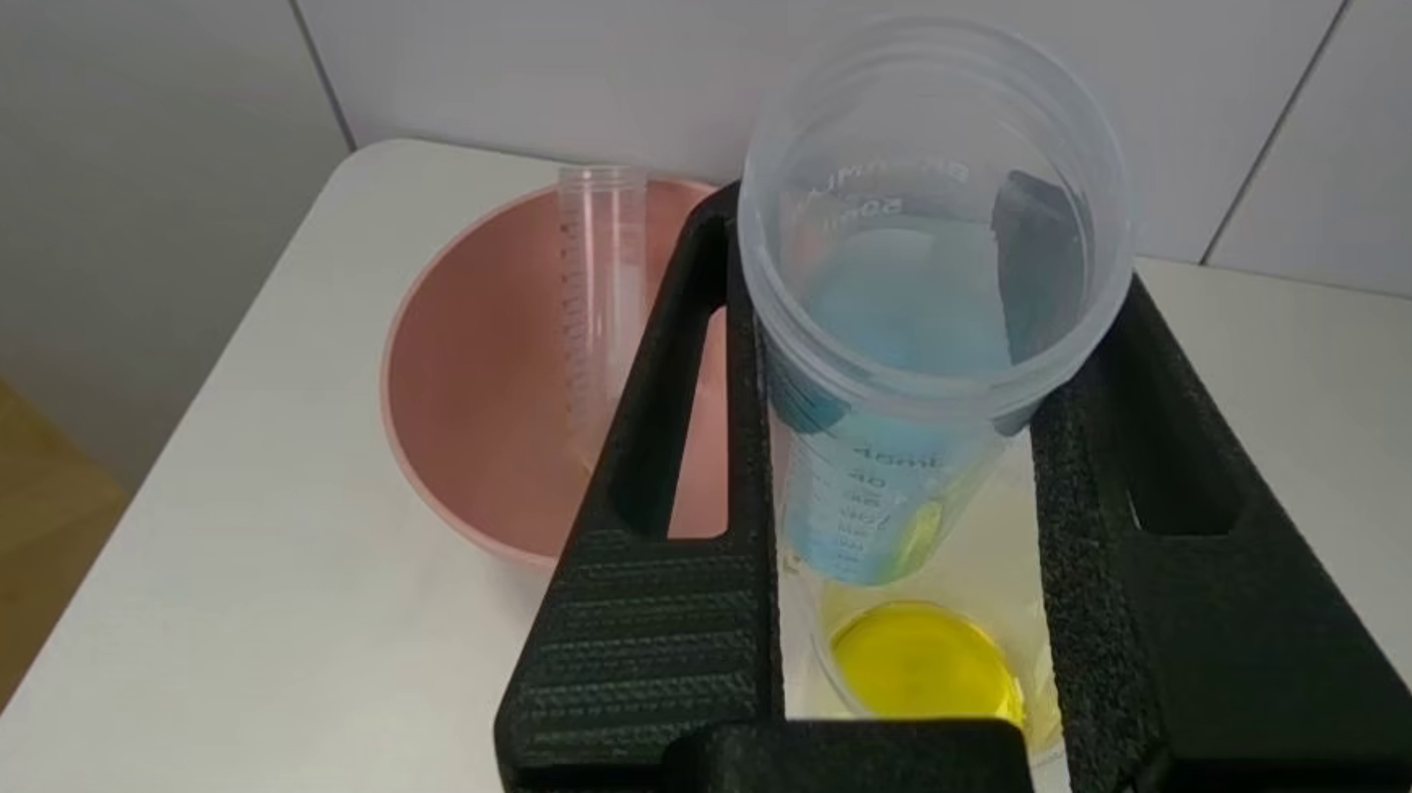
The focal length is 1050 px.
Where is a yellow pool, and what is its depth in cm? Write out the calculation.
Pixel: (926, 668)
Endpoints: (833, 655), (1011, 668)
Apparent span = sqrt((1011 - 833)**2 + (668 - 655)**2) = 178 px
Real span ~ 6.1 cm
Distance = focal length * real span / apparent span = 1050 * 6.1 / 178 = 36.0 cm
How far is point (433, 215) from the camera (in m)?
0.47
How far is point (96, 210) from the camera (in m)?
0.60
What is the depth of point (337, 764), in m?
0.34
